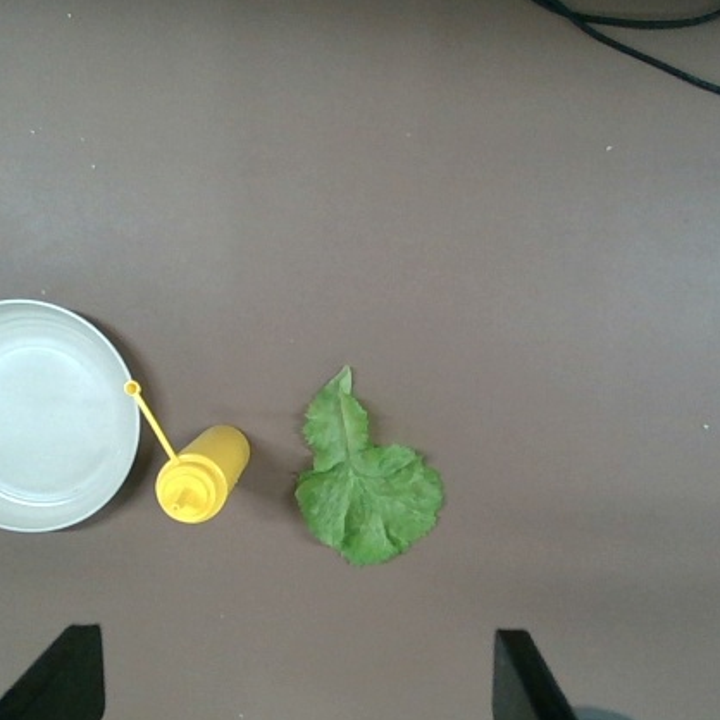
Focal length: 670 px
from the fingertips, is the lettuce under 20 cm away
no
